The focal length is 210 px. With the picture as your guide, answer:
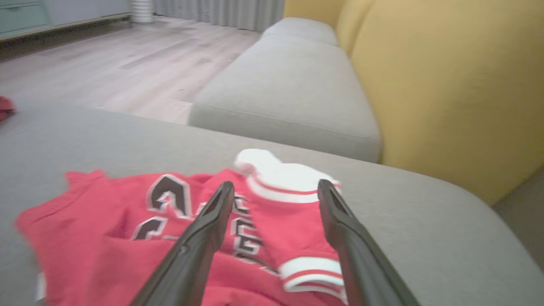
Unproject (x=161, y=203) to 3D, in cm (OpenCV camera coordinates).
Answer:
(-11.2, 3.4, 21.1)

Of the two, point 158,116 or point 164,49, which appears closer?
point 158,116

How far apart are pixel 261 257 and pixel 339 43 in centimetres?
185.4

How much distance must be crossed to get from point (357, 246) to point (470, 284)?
287 mm

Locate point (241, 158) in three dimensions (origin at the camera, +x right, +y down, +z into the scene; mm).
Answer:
(-38, -14, 258)

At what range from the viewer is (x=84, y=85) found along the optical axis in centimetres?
125.2

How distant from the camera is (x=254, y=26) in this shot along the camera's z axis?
3.209m

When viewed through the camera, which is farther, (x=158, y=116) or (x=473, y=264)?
(x=158, y=116)

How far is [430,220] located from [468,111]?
26.6cm

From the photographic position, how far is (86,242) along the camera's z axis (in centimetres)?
18.4

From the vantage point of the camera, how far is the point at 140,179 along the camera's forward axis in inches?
9.50

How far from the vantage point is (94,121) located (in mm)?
374

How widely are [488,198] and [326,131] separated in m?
0.456

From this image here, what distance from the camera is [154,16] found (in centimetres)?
304.8

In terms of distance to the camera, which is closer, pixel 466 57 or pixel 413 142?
pixel 466 57

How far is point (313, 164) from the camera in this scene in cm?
36.6

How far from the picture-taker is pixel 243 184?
0.811 ft
